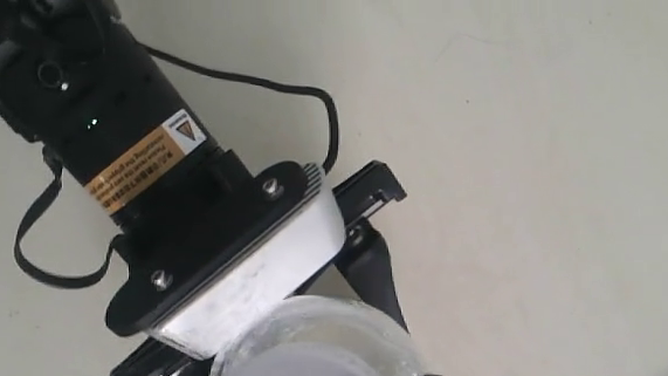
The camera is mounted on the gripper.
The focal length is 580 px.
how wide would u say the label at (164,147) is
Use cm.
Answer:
1.5
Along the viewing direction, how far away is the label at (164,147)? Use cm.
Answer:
23.4
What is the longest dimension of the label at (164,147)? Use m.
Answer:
0.052
